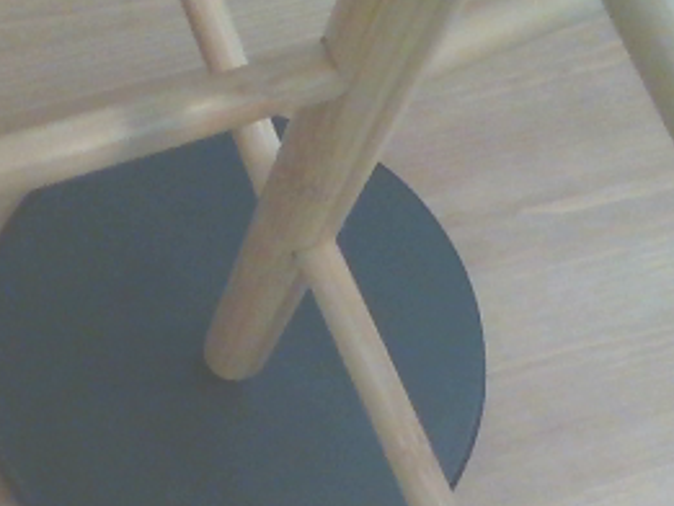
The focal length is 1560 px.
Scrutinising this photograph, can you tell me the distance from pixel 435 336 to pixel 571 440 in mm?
57

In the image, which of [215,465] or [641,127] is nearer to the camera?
[215,465]

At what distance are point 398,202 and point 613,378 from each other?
3.51 inches

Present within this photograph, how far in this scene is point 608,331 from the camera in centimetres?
50.4

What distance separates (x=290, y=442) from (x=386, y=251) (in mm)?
68

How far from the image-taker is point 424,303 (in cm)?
48.2

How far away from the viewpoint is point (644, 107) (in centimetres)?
53.1

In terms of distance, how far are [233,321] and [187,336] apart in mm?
53

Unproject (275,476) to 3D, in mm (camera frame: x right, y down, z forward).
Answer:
(-18, 66, 457)

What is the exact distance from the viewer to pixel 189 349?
46.4cm

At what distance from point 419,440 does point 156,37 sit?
8.93 inches

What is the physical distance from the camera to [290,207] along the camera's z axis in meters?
0.328

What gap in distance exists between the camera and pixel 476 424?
47.2 cm

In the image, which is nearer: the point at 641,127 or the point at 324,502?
the point at 324,502

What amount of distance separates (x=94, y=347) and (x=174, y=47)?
0.356 ft

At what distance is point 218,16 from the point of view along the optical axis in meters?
0.365

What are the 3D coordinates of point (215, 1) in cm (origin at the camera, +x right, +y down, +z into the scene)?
(-2.8, -5.8, 36.6)

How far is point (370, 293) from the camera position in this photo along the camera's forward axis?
0.480m

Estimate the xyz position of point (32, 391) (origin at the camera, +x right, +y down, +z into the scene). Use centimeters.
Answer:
(-8.9, 4.0, 45.3)

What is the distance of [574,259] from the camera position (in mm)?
510
